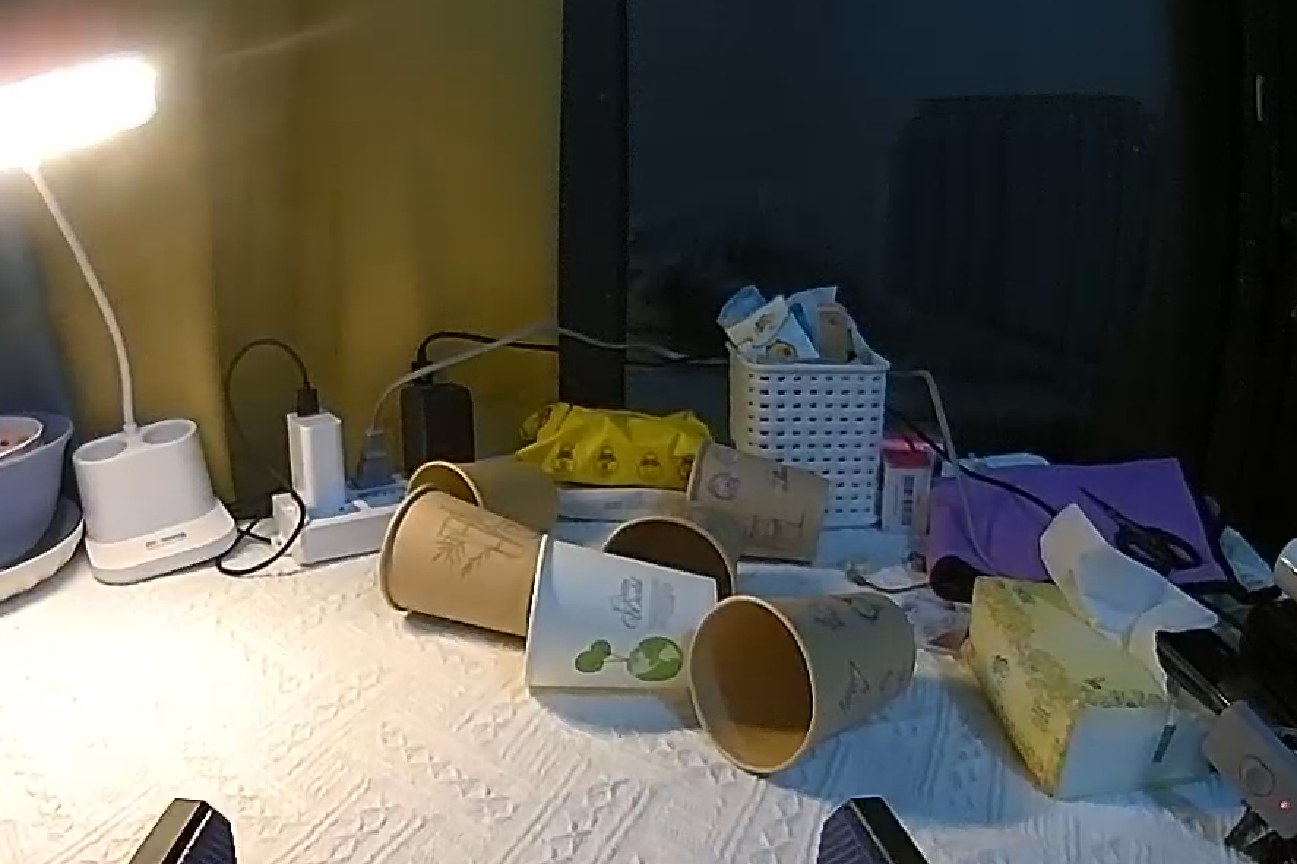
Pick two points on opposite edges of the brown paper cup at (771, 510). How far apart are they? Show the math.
Actual span: about 8.4 cm
Endpoints: (687, 490), (822, 523)
Apparent span = sqrt((822 - 687)^2 + (523 - 490)^2) = 139 px
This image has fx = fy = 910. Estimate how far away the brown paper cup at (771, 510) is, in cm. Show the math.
Distance from the camera = focal length * actual span / apparent span = 910 * 8.4 / 139 = 55.0 cm
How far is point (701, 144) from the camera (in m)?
0.661
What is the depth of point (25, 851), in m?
0.311
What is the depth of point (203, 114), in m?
0.501
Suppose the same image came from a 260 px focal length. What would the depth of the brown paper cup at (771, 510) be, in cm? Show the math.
Distance from the camera = focal length * actual span / apparent span = 260 * 8.4 / 139 = 15.7 cm
